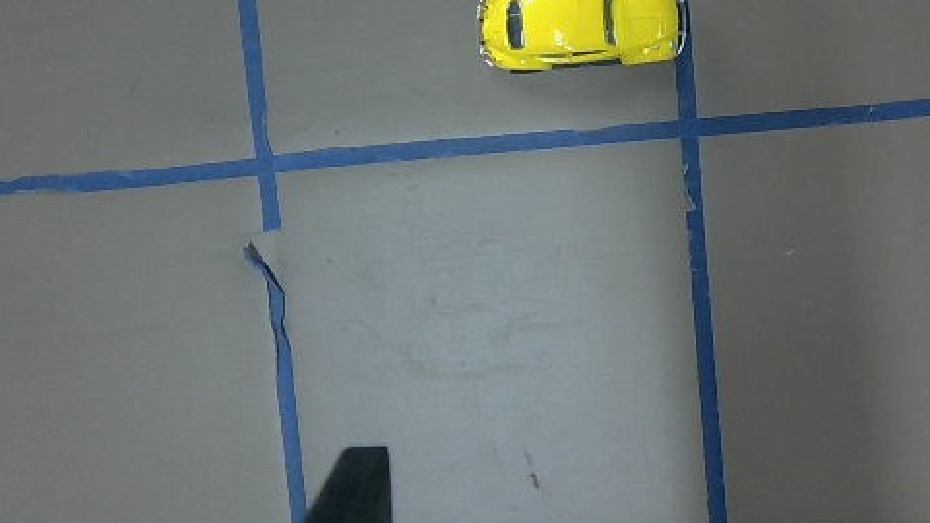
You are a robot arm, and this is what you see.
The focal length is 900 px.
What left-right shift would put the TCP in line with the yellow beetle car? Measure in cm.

left 3.9

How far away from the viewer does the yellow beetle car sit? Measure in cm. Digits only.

45.8

